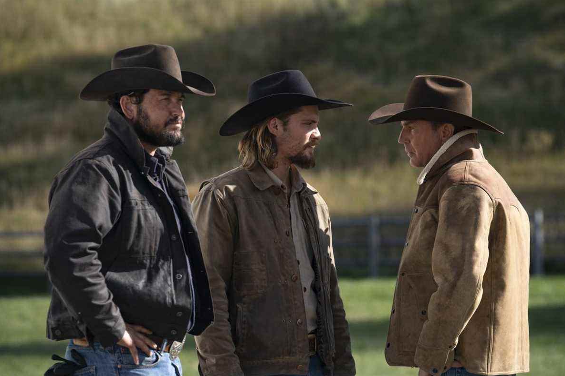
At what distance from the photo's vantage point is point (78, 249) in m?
6.42

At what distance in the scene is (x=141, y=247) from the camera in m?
6.80

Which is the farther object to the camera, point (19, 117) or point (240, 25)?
point (240, 25)

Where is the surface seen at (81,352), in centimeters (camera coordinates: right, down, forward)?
(-70, 57, 677)

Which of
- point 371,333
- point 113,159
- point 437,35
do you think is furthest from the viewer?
point 437,35

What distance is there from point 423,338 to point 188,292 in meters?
0.96

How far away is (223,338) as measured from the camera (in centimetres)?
780

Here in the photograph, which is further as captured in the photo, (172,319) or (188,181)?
(188,181)

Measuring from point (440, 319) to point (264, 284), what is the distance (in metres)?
1.10

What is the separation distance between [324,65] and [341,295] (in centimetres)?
3128

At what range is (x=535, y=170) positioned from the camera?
46.3m

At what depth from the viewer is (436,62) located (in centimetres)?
5922

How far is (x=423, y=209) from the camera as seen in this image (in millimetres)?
7691

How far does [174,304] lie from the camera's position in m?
6.90

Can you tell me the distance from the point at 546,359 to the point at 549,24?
146 ft

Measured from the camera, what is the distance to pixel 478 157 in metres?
7.71

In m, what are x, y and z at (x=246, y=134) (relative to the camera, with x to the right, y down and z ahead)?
(-0.16, -0.24, 8.82)

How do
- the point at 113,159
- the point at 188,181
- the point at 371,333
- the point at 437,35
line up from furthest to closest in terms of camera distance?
the point at 437,35 > the point at 188,181 > the point at 371,333 > the point at 113,159

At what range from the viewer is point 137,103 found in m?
7.33

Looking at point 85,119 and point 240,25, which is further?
point 240,25

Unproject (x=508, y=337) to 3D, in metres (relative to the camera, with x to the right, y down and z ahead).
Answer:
(0.86, 0.57, 7.41)

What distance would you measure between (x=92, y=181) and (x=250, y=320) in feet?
5.39

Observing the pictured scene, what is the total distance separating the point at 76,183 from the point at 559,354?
11814mm
